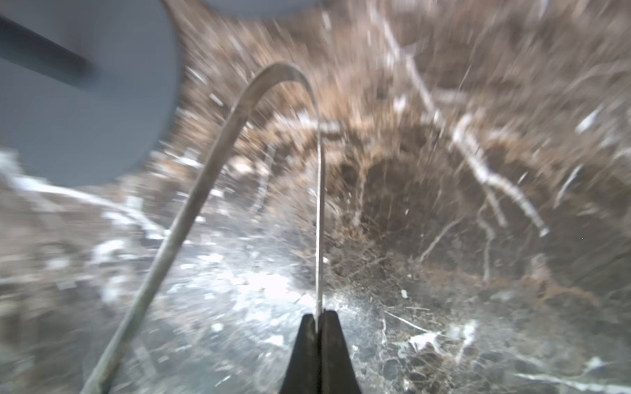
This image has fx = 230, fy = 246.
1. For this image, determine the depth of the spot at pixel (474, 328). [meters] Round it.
0.15
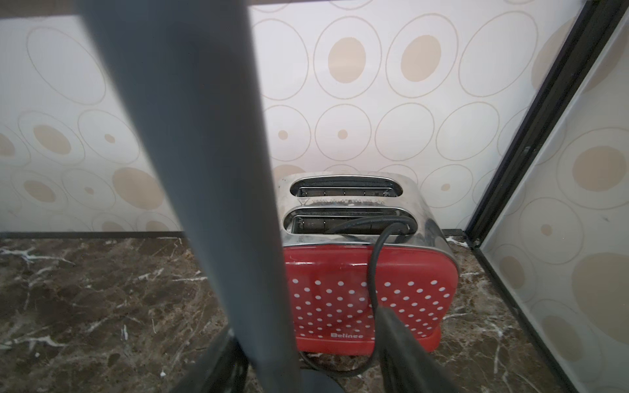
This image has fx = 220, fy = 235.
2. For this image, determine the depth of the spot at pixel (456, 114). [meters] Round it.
0.38
